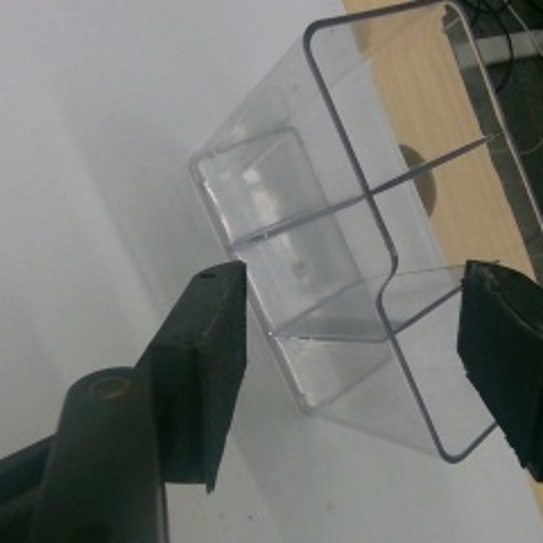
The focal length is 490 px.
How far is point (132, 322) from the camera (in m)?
0.19
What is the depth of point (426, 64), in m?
0.17
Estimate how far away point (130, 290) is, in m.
0.19
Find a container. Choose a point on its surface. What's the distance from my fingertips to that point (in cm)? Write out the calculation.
Where the fingertips would meet: pixel (347, 299), depth ≈ 11.2 cm
Container: pixel (304, 175), depth ≈ 14.8 cm
Forward = object depth − fingertip depth = 14.8 − 11.2 = 3.6 cm
Right of the fingertips ≈ -1.0 cm
Down from the fingertips ≈ -3.5 cm
Total distance = √(forward² + right² + down²) = √(3.6² + (-1.0)² + (-3.5)²) = 5.1 cm
